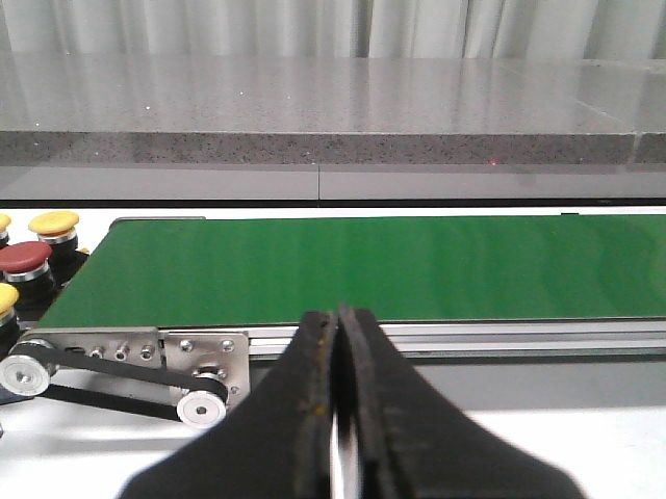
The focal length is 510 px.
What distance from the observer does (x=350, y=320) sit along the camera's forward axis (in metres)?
0.116

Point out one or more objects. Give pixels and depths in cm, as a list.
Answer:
- green belt (354, 266): 36.9 cm
- red button (26, 258): 36.5 cm
- yellow button (53, 221): 41.9 cm

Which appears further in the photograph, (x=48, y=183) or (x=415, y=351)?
(x=48, y=183)

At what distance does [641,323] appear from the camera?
0.314 m

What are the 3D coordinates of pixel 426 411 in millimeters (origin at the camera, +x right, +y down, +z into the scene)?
(13, 27, 75)

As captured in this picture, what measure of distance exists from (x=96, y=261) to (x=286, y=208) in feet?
0.939

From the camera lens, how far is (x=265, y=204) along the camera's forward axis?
2.089 feet

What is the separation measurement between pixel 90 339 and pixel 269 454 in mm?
273

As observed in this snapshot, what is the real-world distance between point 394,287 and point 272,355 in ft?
0.304

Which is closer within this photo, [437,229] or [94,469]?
[94,469]

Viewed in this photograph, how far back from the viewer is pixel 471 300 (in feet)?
1.078

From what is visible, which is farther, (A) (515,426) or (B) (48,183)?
(B) (48,183)

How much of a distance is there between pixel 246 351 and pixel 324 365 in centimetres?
22.7

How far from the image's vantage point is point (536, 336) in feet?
1.027

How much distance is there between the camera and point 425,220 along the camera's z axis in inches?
17.20

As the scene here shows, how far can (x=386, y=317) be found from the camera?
313 mm

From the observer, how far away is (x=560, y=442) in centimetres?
31.6

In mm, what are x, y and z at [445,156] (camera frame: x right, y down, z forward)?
(131, -82, 598)
